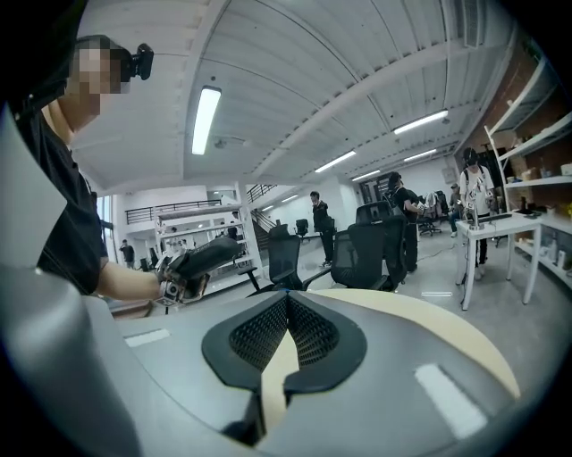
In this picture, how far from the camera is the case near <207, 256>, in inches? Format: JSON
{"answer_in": 10.7}
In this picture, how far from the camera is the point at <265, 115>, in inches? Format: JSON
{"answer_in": 69.8}
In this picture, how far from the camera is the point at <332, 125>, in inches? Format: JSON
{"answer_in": 88.9}
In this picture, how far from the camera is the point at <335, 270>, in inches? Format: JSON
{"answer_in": 45.9}
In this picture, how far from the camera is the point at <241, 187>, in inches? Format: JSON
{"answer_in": 141.9}
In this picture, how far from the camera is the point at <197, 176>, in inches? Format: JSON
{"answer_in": 114.1}
